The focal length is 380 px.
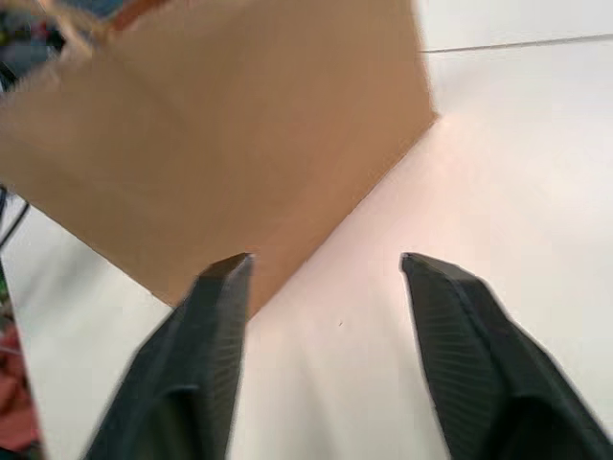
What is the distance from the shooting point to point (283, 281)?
0.740ft

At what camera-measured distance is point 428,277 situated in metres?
0.086

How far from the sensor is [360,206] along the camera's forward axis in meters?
0.236

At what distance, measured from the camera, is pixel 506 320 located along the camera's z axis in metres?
0.067

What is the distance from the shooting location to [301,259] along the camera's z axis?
0.226m

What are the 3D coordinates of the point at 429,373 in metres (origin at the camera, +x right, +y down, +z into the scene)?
(0.028, 0.032, 0.083)

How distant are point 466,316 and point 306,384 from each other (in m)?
0.127

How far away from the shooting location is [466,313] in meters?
0.067

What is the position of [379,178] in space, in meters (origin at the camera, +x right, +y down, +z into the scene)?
(0.048, -0.031, 0.236)

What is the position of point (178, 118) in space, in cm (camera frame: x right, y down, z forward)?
(-4.8, -4.3, 14.8)

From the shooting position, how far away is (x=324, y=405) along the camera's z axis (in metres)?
0.165

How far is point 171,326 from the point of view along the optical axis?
68mm

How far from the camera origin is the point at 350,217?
23.4cm
